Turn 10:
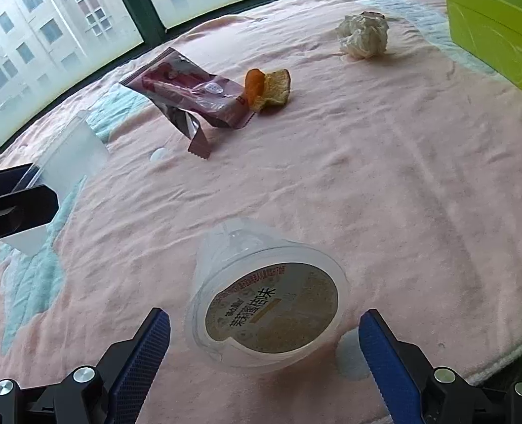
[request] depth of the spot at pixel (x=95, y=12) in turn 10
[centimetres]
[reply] About 52.3 cm.
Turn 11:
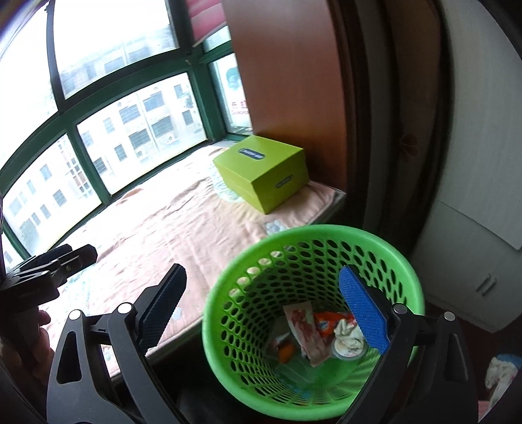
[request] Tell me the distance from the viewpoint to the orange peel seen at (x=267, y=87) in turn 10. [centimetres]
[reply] About 26.2 cm.
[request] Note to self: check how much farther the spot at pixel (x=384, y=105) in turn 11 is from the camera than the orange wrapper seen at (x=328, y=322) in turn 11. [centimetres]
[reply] About 7.5 cm.
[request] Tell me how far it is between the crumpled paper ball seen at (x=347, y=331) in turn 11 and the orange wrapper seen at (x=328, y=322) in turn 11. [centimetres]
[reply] About 4.9 cm.
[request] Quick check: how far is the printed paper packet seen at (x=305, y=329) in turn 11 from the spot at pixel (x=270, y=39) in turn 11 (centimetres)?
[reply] About 57.8 cm.
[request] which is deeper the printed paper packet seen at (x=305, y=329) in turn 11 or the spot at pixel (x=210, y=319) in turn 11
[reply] The printed paper packet seen at (x=305, y=329) in turn 11.
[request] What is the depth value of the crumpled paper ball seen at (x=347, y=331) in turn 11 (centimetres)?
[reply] About 28.2 cm.
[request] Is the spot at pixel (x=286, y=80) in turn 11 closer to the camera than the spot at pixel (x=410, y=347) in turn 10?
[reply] No.
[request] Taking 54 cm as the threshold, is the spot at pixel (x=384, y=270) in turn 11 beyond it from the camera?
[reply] No.
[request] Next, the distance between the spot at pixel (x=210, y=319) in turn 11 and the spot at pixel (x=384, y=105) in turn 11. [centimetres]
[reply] About 58.4 cm.
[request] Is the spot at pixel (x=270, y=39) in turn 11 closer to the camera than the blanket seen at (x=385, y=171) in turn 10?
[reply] No.
